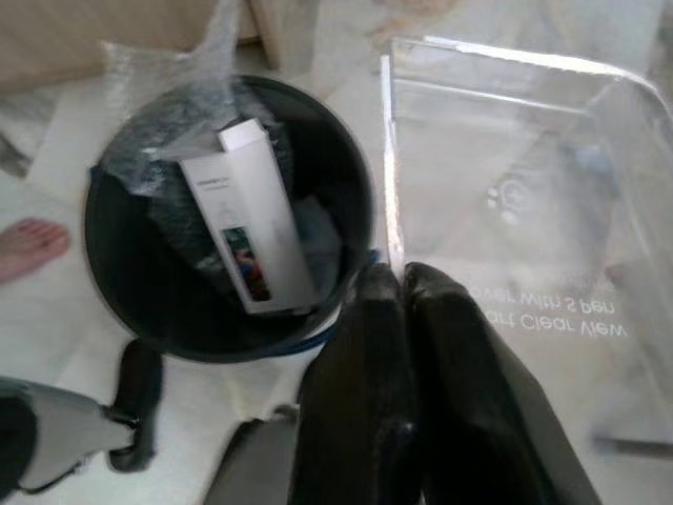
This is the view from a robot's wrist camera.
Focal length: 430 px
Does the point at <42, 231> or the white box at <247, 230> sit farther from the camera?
the point at <42, 231>
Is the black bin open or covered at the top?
Open at the top
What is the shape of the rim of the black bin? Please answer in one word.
Circular
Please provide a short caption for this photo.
Discarded packaging beside a black gripper
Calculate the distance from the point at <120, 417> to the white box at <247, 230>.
314 millimeters
